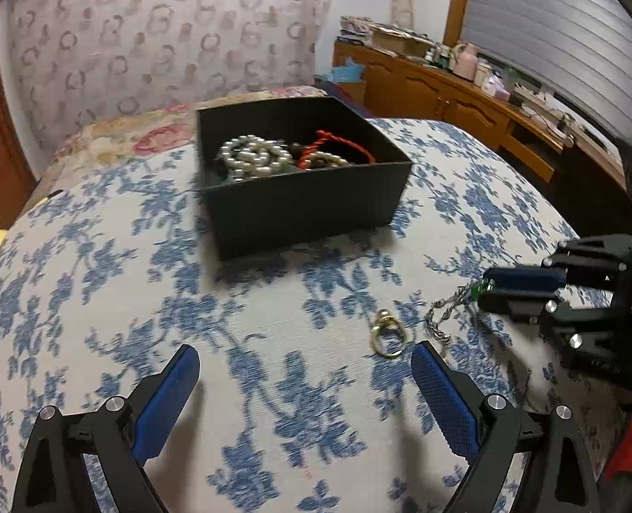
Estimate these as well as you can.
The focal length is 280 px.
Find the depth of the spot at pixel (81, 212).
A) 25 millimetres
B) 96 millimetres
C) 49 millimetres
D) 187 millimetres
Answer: D)
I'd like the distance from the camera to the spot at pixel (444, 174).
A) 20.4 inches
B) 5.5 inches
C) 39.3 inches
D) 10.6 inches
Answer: D)
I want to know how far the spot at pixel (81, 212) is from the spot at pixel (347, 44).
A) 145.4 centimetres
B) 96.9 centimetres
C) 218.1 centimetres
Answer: C)
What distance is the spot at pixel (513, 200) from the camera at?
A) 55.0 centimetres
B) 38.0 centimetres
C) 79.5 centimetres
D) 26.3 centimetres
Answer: D)
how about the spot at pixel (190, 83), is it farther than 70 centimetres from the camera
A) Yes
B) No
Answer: A)
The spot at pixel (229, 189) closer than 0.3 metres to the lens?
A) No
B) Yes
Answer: B)
